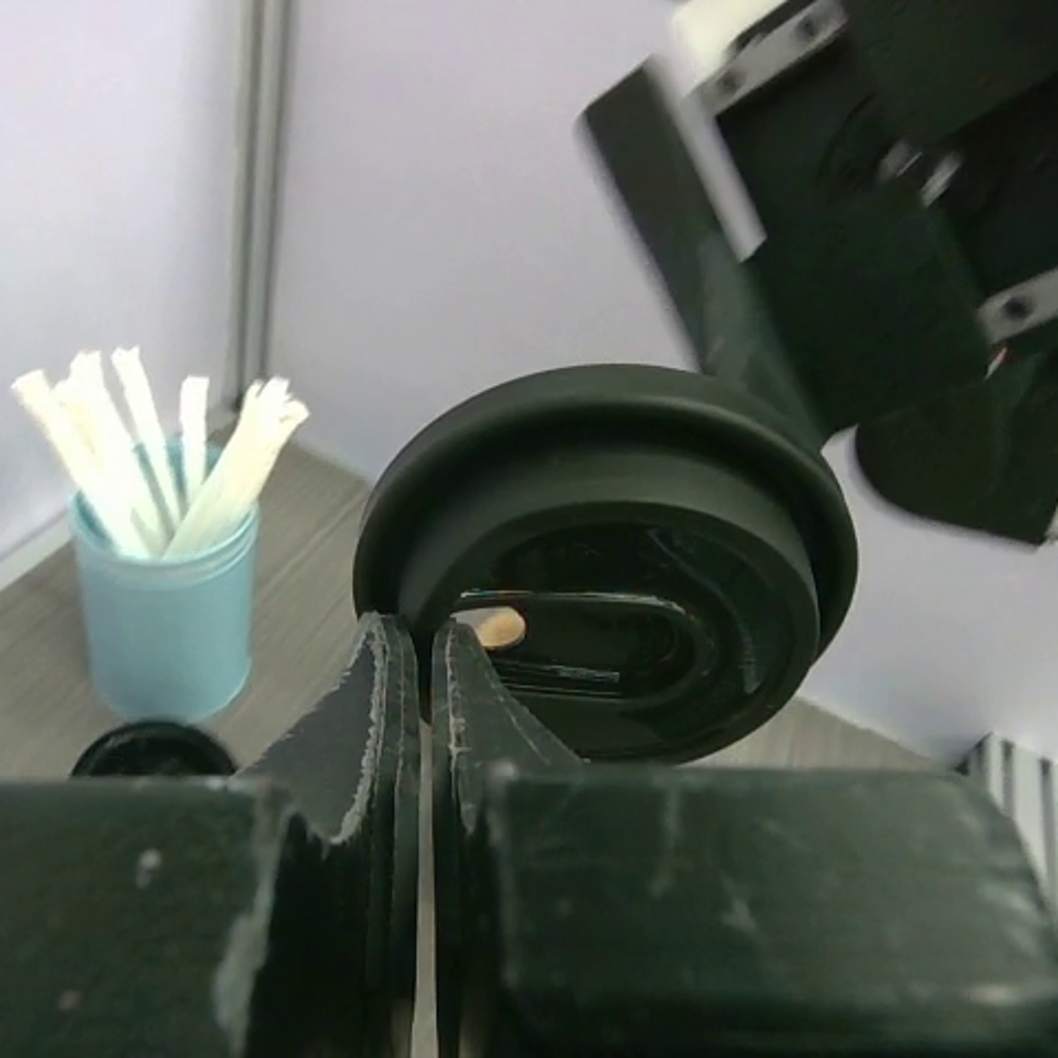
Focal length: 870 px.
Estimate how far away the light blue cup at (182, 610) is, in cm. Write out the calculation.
True span ≈ 10.0 cm
Edge pixels: (82, 606), (249, 614)
Span in pixels = √((249 - 82)² + (614 - 606)²) = 167 px
Depth = focal length × true span / span in pixels = 870 × 10.0 / 167 = 52.1 cm
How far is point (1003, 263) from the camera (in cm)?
18.3
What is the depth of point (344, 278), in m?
0.738
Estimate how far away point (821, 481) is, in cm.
13.2
